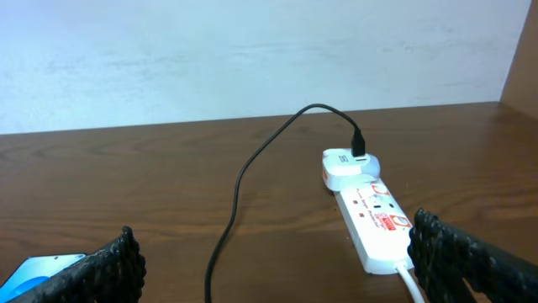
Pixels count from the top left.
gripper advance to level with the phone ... 5.5in
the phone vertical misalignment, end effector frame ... down 6.6in
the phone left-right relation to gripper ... left
